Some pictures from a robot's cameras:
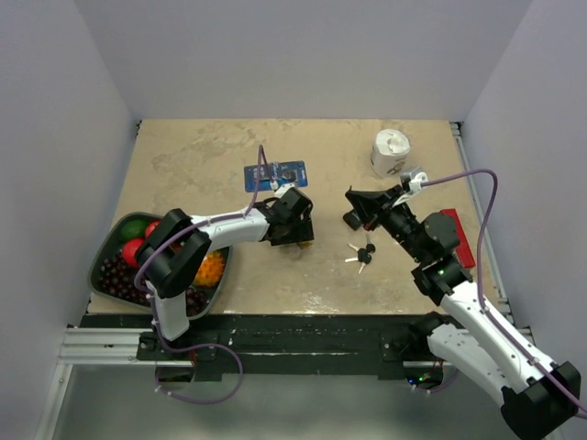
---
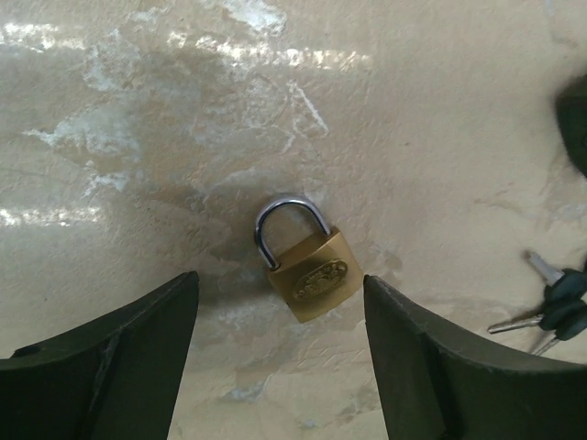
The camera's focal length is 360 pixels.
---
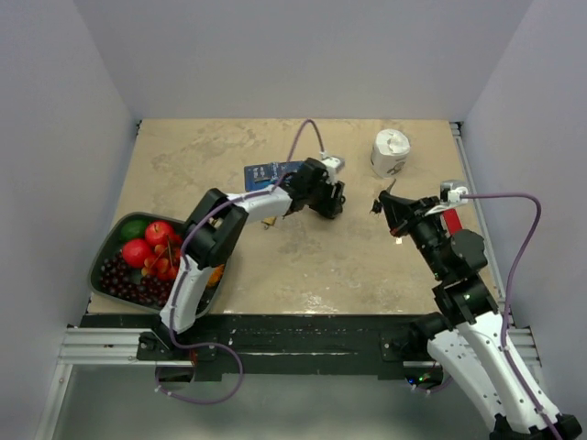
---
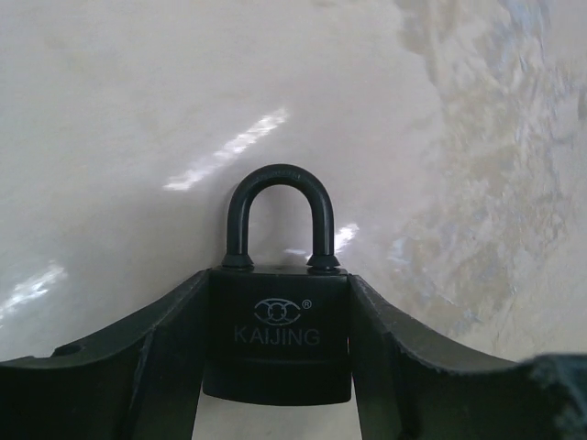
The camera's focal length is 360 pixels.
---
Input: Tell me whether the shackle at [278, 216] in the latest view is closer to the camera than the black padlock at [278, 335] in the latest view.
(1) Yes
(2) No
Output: (2) No
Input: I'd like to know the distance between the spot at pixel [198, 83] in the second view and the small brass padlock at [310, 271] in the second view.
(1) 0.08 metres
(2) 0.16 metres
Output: (1) 0.08 metres
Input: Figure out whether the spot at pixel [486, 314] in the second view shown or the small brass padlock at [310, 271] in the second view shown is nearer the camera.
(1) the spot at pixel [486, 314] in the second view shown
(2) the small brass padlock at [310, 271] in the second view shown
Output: (2) the small brass padlock at [310, 271] in the second view shown
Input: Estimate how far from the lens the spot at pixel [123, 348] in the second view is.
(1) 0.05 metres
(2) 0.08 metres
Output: (2) 0.08 metres
